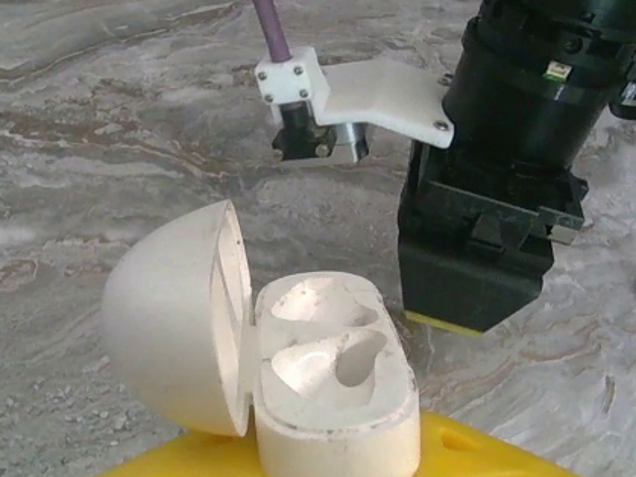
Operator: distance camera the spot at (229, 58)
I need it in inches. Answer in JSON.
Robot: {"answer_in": 17.1}
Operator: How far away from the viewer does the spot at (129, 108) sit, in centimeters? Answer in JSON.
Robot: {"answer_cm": 37.7}
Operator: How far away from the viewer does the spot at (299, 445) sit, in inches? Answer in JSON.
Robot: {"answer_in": 2.6}
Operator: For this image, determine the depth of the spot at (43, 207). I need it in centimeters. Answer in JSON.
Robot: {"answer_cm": 31.2}
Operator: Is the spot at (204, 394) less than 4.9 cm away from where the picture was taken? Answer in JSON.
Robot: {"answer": false}
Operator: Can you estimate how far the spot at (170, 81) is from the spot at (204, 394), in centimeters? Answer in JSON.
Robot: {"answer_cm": 36.5}
